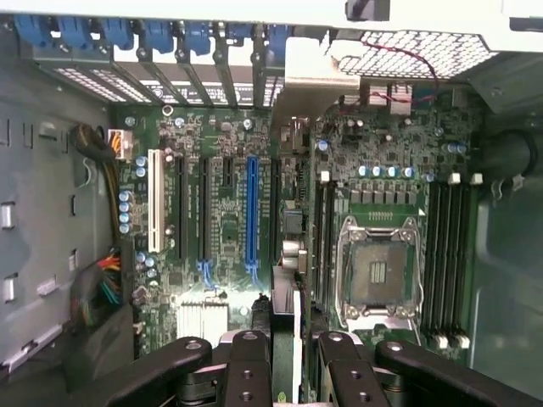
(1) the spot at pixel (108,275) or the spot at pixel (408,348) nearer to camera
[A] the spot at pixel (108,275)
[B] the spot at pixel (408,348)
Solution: [B] the spot at pixel (408,348)
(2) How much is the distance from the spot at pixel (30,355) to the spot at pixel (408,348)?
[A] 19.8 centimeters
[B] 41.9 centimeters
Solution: [A] 19.8 centimeters
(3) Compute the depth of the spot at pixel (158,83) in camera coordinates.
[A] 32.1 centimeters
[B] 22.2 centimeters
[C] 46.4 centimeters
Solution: [B] 22.2 centimeters
